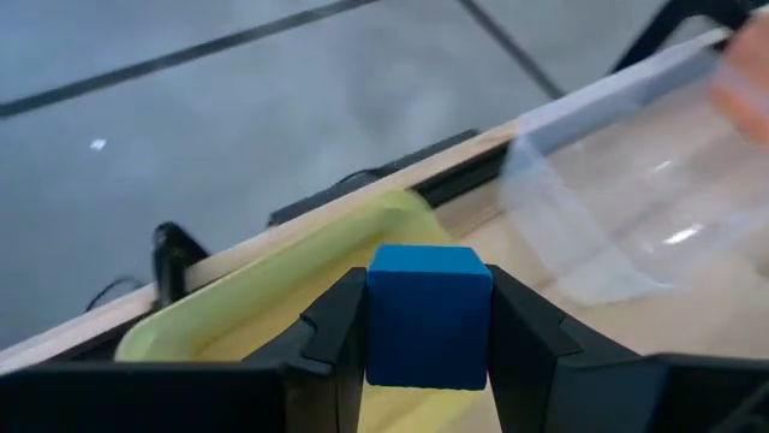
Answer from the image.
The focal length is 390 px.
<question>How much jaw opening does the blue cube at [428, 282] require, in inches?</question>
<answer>About 1.1 in</answer>
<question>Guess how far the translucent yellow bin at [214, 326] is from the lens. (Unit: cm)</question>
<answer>About 25.3 cm</answer>
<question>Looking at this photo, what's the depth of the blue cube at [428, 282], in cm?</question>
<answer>About 8.9 cm</answer>
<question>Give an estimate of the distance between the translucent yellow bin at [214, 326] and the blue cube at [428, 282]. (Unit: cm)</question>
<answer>About 21.1 cm</answer>
